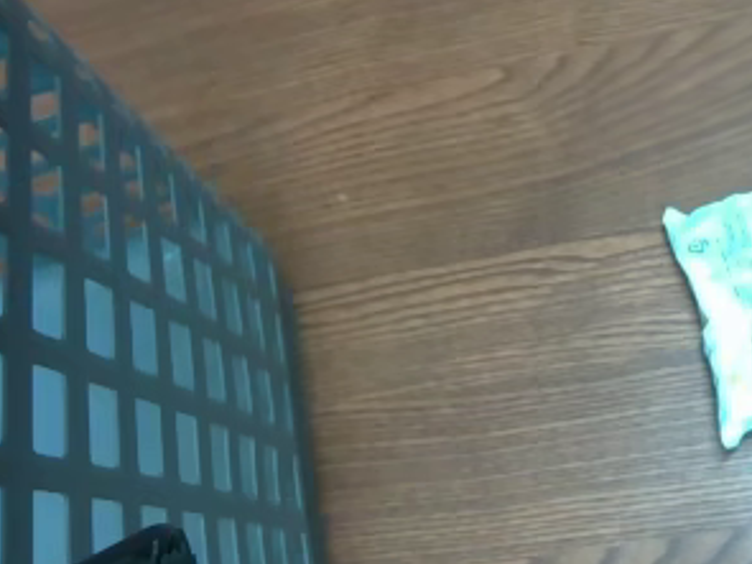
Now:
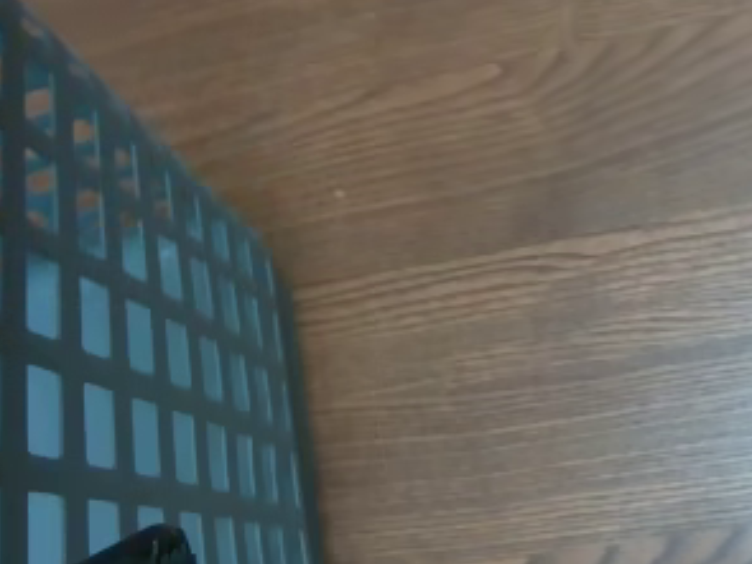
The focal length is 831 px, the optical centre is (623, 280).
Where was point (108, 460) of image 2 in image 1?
[112, 460]
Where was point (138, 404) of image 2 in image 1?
[142, 405]
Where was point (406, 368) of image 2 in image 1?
[408, 371]
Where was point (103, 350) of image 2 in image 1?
[107, 351]
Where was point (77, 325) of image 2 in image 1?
[82, 326]
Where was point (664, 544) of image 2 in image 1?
[665, 546]
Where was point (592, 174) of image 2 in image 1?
[593, 178]
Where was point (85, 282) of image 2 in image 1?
[90, 283]
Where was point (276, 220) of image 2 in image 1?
[279, 223]
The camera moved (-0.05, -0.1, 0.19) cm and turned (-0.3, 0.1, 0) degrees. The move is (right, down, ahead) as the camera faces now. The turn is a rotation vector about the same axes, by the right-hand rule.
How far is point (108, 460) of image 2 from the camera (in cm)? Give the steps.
In image 1: (112, 460)
Lens distortion: small
Without the rotation = (112, 460) rotated by (0.3, -0.1, 0) degrees = (111, 456)
Disparity in y = 456 - 460 = -4 px, too small to triangulate
Depth by eye ~ 25.1 cm
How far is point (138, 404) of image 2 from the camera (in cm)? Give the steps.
In image 1: (142, 405)
Lens distortion: small
Without the rotation = (142, 405) rotated by (0.3, -0.1, 0) degrees = (140, 401)
Disparity in y = 401 - 404 = -3 px, too small to triangulate
Depth by eye ~ 27.4 cm
